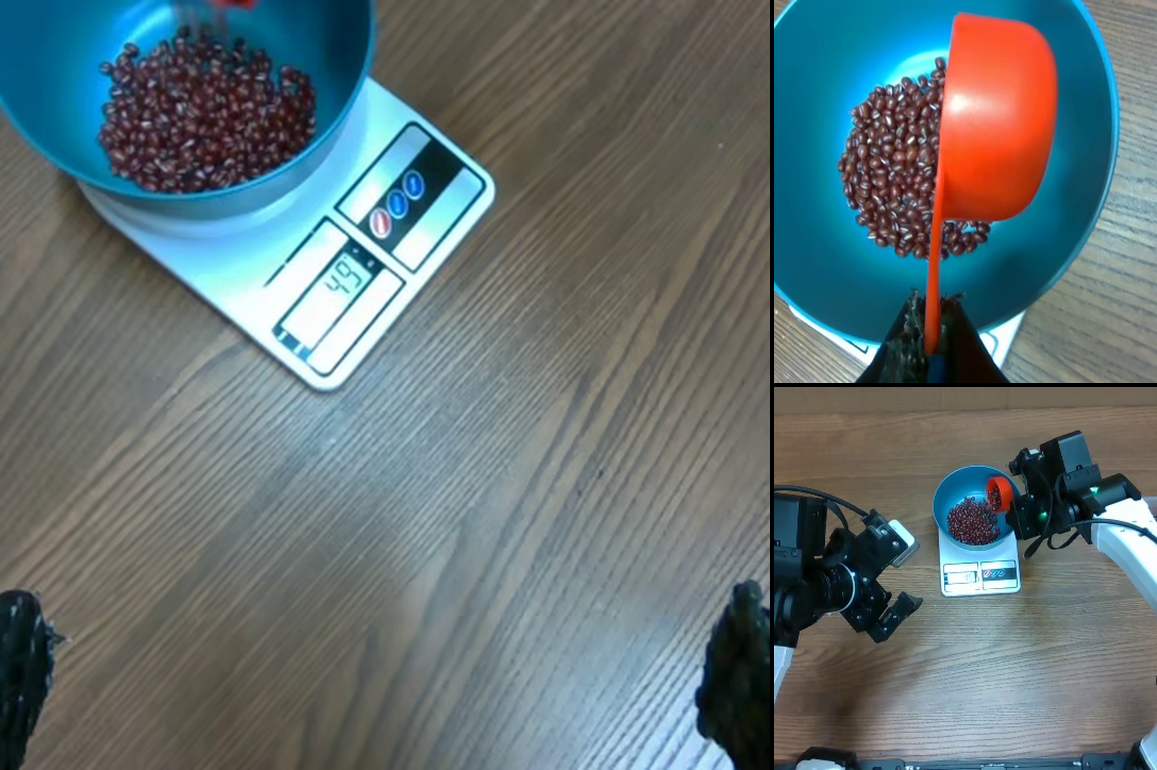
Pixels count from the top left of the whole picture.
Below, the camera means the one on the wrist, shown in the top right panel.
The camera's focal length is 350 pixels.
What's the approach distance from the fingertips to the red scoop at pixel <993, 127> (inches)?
0.7 in forward.
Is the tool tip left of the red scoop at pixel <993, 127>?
Yes.
